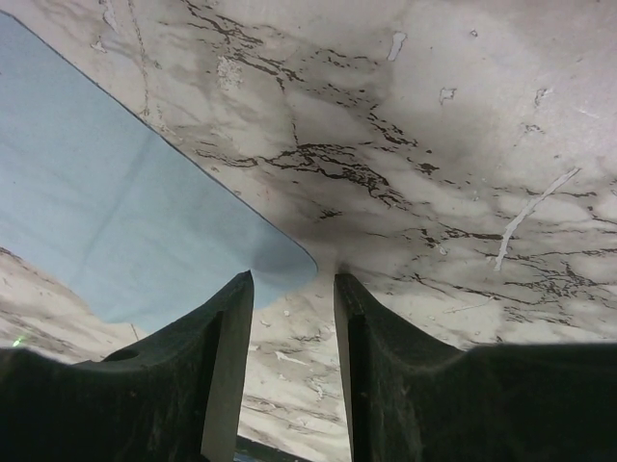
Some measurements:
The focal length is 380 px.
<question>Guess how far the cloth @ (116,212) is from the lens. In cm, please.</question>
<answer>16 cm</answer>
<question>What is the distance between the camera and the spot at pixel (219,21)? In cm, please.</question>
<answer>9 cm</answer>
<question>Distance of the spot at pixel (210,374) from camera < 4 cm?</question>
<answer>no</answer>
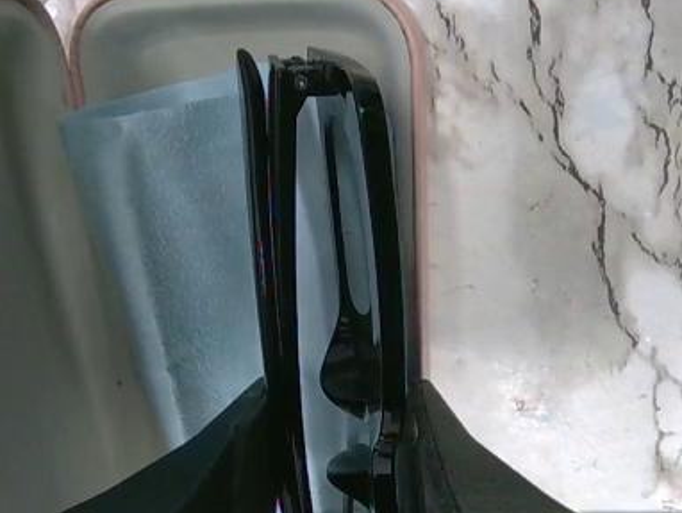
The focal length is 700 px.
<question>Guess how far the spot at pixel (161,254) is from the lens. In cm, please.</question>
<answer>15 cm</answer>
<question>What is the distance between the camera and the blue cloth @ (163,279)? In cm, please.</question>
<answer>15 cm</answer>
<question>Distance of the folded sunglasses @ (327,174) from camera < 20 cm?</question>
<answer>yes</answer>
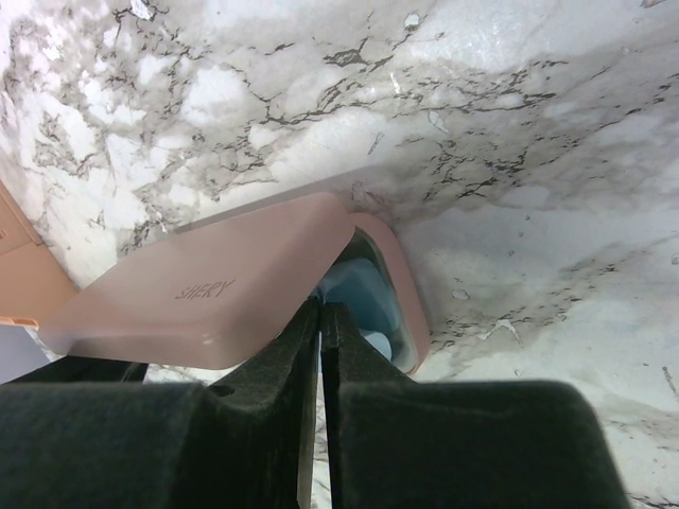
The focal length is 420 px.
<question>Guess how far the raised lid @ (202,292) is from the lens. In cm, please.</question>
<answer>14 cm</answer>
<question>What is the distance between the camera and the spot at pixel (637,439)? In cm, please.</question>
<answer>15 cm</answer>
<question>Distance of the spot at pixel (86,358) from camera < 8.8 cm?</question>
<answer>no</answer>
